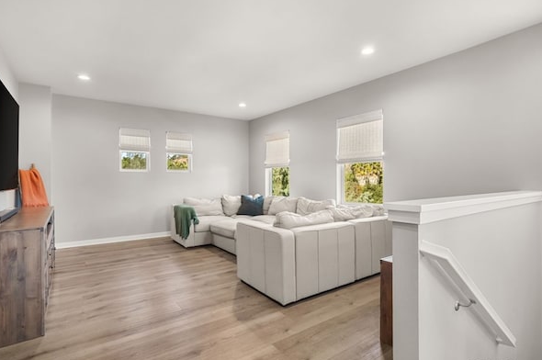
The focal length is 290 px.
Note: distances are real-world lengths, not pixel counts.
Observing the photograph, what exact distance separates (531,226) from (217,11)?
3278 mm

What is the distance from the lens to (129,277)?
11.8 feet

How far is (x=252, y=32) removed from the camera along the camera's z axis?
2.84 metres

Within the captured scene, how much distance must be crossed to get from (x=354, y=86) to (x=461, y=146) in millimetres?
1860

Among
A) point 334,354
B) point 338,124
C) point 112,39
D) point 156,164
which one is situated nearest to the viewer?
point 334,354

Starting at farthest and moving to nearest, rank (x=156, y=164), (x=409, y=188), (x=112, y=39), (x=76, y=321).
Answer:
(x=156, y=164), (x=409, y=188), (x=112, y=39), (x=76, y=321)

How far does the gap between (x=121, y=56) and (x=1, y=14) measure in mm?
1062

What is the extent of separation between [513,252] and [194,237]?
4.32 meters

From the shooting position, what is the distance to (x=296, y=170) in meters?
5.71

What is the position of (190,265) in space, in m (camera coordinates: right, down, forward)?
(-1.14, 1.21, 4.09)

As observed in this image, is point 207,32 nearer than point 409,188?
Yes

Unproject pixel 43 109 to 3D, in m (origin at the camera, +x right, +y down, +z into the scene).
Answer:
(-3.50, -1.08, 4.42)

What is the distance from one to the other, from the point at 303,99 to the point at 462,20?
290 cm

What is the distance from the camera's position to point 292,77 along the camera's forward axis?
4154 millimetres

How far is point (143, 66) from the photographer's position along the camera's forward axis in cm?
370

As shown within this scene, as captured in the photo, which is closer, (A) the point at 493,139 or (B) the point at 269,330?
(B) the point at 269,330

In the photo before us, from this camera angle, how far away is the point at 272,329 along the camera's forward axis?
7.81ft

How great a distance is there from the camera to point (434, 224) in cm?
137

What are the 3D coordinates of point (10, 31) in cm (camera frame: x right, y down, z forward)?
(-257, -146, 282)

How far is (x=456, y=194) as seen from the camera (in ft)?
11.1

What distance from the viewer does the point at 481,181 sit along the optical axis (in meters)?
3.13

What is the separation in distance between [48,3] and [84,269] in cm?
314

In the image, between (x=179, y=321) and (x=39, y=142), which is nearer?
(x=179, y=321)
